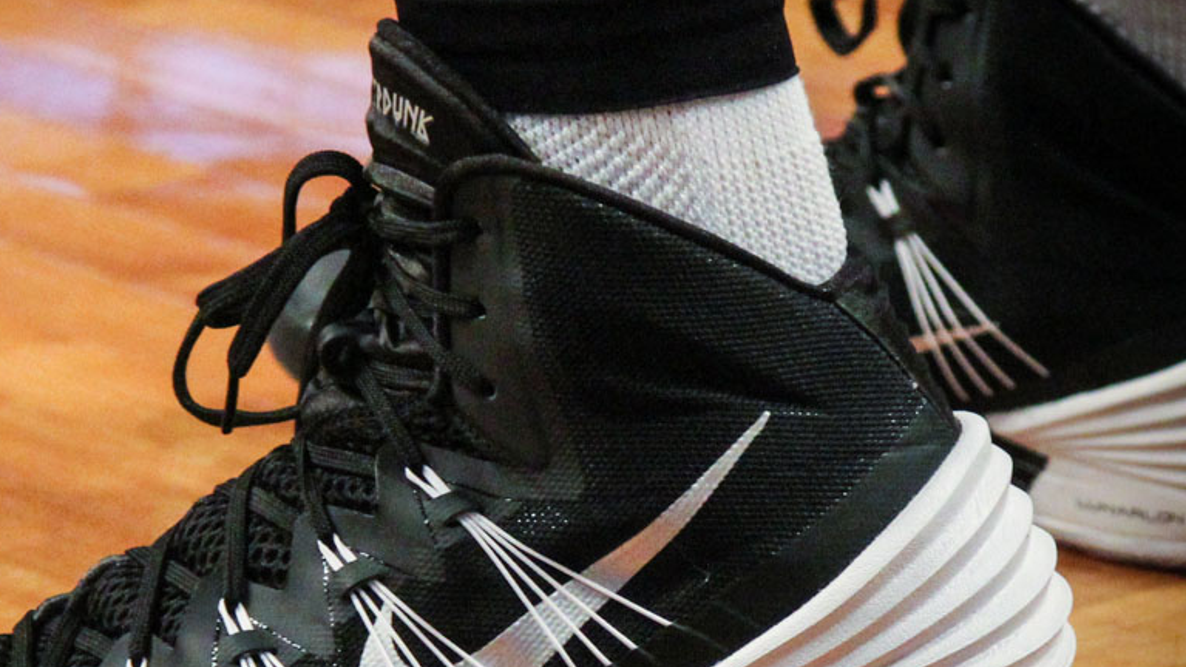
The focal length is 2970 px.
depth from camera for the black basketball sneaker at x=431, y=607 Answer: 68.7 centimetres.
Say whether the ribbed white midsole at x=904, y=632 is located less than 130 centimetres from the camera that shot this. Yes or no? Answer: Yes.
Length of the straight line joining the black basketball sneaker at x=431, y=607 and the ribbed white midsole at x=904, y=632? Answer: 10.9 centimetres.
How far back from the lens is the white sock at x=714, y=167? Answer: 68.1 centimetres.
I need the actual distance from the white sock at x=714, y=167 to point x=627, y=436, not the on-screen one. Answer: 6.5 centimetres.
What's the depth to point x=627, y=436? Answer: 67.8 centimetres.
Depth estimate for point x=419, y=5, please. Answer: 68.4 centimetres.
